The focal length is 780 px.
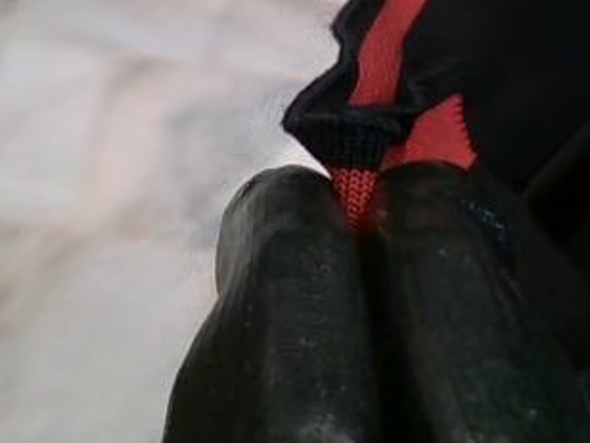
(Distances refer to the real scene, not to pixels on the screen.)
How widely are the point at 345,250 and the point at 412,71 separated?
5.0 centimetres

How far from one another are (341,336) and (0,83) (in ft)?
3.06

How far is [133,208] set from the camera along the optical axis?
2.787 feet

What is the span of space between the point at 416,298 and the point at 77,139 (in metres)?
0.86

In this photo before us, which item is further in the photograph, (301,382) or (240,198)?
(240,198)

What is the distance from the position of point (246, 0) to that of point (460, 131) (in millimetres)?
925

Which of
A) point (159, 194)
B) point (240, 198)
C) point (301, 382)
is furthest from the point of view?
point (159, 194)

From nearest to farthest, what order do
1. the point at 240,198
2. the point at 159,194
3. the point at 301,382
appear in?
the point at 301,382 < the point at 240,198 < the point at 159,194

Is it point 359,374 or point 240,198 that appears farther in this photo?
point 240,198

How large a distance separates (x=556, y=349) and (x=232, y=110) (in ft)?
2.83

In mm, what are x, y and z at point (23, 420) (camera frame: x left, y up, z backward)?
(259, -189, -760)

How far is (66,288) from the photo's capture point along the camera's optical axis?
811 mm

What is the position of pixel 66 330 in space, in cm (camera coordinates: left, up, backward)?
(23.0, -10.9, -79.4)

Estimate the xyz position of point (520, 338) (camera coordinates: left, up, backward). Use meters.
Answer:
(-0.018, -0.009, -0.062)

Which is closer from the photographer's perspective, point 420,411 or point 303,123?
point 420,411

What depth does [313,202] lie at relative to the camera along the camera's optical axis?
77mm

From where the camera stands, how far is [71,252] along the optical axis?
82.6cm

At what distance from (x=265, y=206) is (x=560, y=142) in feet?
0.20

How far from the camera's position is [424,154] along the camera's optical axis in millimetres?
100

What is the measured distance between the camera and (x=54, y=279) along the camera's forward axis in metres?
0.81

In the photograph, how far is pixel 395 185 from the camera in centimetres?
8.3

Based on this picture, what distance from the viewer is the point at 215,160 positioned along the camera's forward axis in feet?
2.88

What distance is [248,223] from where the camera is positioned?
77 millimetres
